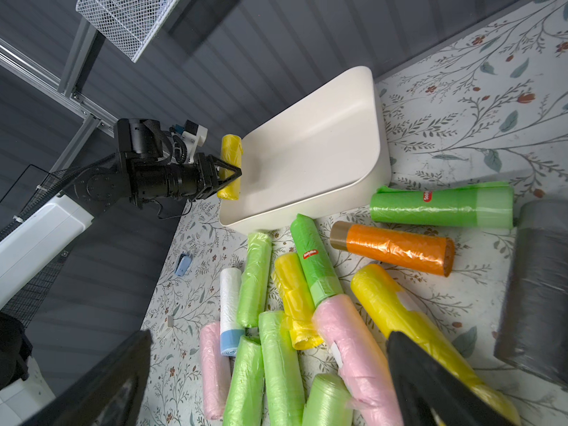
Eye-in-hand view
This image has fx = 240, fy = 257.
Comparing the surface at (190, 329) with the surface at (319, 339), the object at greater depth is the surface at (190, 329).
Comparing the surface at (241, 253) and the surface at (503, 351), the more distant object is the surface at (241, 253).
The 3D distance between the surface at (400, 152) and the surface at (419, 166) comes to 4.3 cm.
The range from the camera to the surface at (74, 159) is 68.2 cm.
